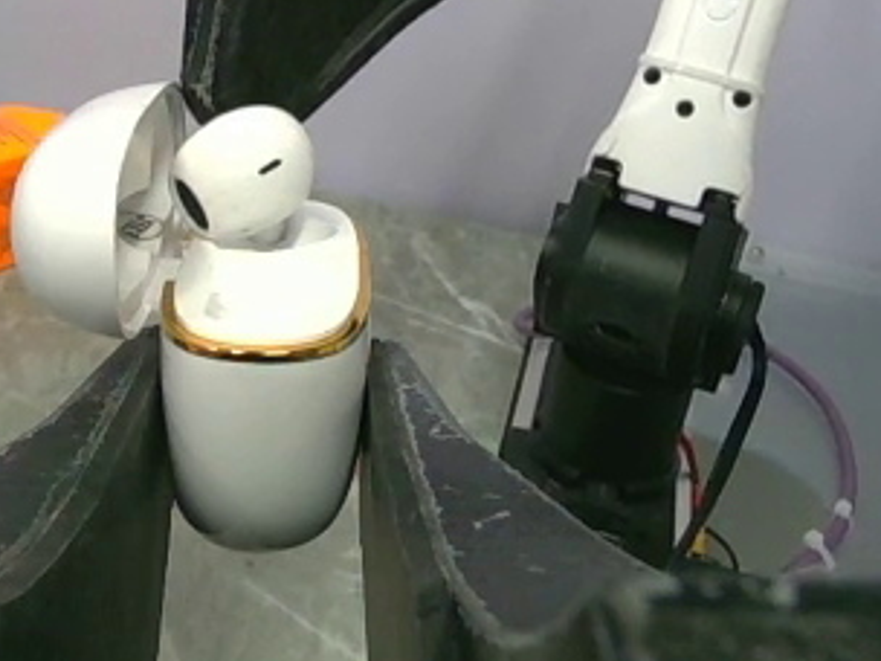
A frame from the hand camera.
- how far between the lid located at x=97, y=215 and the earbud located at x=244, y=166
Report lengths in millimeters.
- 18 mm
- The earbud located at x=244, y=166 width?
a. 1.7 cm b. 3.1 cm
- a.
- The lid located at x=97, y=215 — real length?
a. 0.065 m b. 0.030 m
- b.
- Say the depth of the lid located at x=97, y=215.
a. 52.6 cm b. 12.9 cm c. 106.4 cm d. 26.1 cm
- b.
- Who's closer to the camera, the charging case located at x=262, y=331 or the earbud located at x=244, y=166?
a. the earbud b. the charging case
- b.
